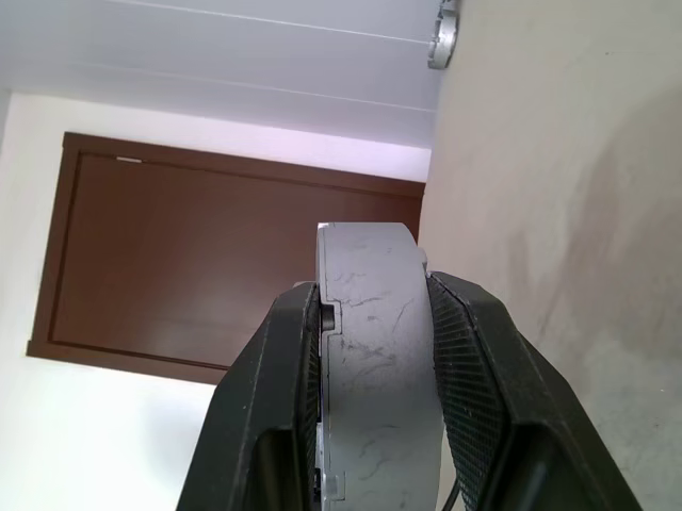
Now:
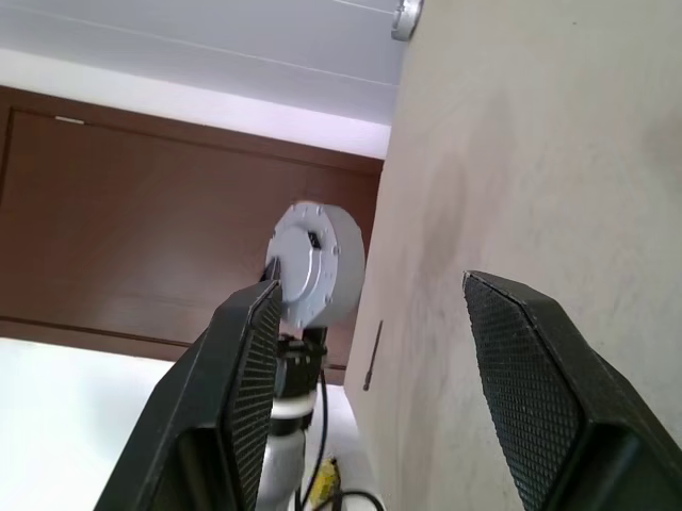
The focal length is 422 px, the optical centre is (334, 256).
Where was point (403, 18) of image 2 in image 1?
[439, 48]
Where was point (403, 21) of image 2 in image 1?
[439, 51]
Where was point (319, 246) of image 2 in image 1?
moved
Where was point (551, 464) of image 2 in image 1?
on the gripper
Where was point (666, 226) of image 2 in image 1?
out of view
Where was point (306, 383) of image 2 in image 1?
moved
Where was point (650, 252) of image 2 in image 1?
out of view
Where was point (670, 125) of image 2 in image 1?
out of view
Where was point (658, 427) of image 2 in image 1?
on the gripper
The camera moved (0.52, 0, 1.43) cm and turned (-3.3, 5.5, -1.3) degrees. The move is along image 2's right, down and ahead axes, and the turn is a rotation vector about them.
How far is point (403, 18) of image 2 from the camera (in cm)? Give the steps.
Match in image 1: (439, 48)
Lens distortion: small
Without the rotation = (439, 48) rotated by (3.3, -5.5, 1.3) degrees = (404, 23)
Shift in y = 23 - 18 = 5 px, too small to triangulate
Depth ≈ 65.4 cm
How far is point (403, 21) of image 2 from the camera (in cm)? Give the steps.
Match in image 1: (439, 51)
Lens distortion: small
Without the rotation = (439, 51) rotated by (3.3, -5.5, 1.3) degrees = (404, 27)
Shift in y = 27 - 21 = 6 px, too small to triangulate
Depth ≈ 66.0 cm
